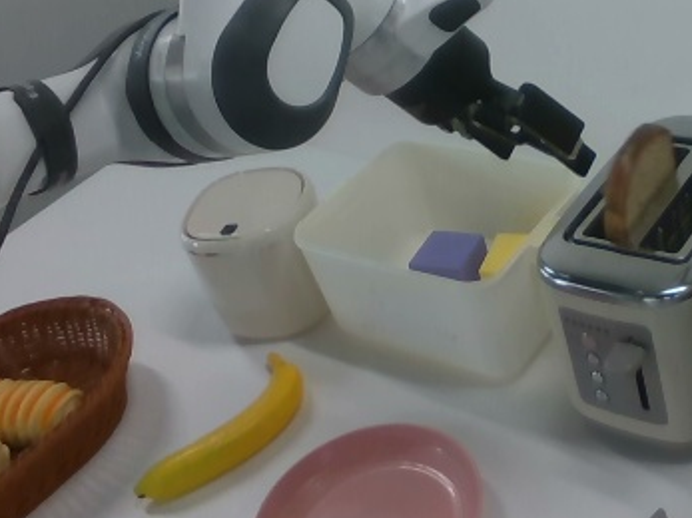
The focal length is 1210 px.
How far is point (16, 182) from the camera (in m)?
0.699
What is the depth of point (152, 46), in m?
0.739
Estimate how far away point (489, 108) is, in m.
0.854
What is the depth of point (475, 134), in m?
0.958
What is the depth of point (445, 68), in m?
0.823
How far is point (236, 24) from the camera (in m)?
0.696
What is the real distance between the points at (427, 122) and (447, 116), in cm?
1.9
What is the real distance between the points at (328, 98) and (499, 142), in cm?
26.6
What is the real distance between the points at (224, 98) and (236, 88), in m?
0.009
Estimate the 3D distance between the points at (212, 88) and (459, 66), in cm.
19.6
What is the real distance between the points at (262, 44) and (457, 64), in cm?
17.4
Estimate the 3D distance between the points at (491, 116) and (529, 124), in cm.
4.1
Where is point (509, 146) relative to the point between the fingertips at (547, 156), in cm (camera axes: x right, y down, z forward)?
-2.9, -0.8, 2.9
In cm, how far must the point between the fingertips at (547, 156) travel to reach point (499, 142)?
4.4
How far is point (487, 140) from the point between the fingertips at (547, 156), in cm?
5.0
